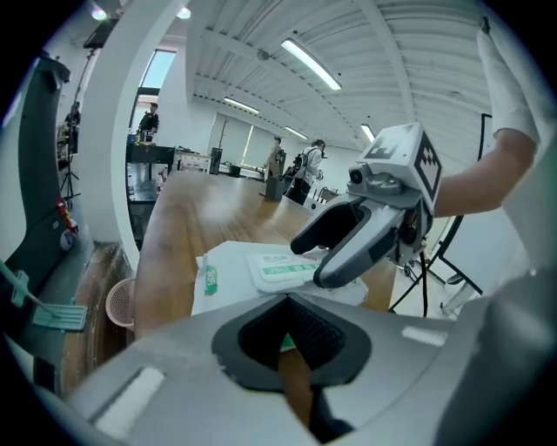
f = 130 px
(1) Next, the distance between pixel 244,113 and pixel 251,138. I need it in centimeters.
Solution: ~101.4 cm
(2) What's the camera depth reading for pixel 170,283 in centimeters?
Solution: 11.5 cm or so.
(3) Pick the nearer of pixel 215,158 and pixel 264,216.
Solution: Pixel 264,216 sits closer.
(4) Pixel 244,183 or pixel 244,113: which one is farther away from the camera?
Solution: Farther: pixel 244,113
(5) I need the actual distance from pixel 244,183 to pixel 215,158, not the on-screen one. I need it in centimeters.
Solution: Roughly 441.2 cm in a straight line.
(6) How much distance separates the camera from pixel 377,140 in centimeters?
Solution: The depth is 12.9 cm.
